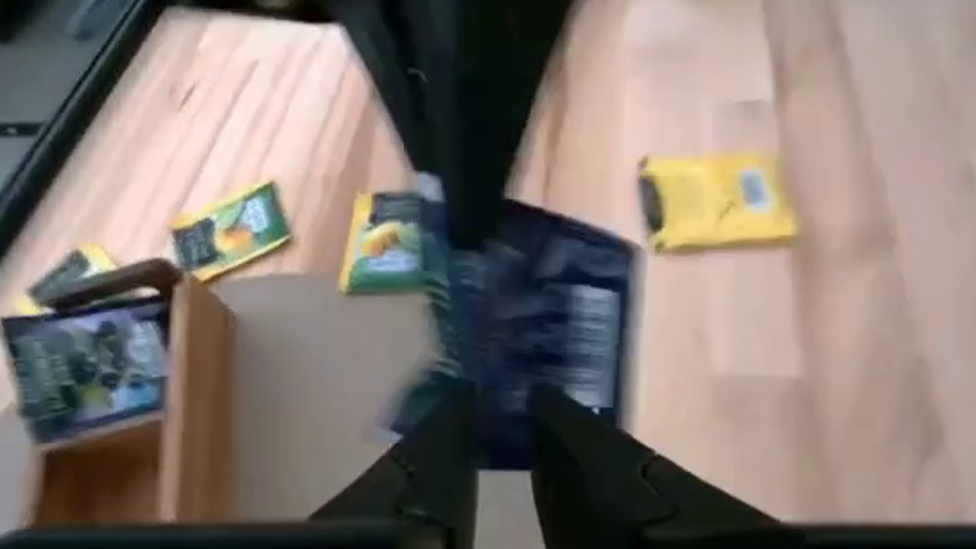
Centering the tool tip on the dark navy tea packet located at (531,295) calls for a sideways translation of 0.8 centimetres right.
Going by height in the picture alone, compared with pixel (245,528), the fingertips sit higher.
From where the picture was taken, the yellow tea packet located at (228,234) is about 38.4 centimetres away.
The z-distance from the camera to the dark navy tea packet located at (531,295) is 13.0 centimetres.
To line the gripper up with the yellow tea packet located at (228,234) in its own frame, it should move 15.9 centimetres left and 2.7 centimetres down.
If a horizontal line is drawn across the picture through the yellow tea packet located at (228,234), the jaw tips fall below it.
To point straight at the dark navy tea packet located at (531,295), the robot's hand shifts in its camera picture up.
